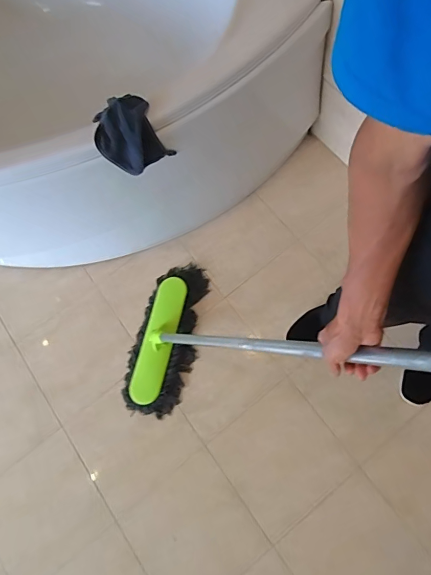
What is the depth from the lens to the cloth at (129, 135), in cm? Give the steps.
Edges: (108, 99), (147, 168)
Physical span across the view ~ 16.1 cm
Span in pixels = sqrt((147 - 108)**2 + (168 - 99)**2) = 79 px
Focal length ~ 400 px
Distance = focal length * physical span / span in pixels = 400 * 16.1 / 79 = 81.5 cm
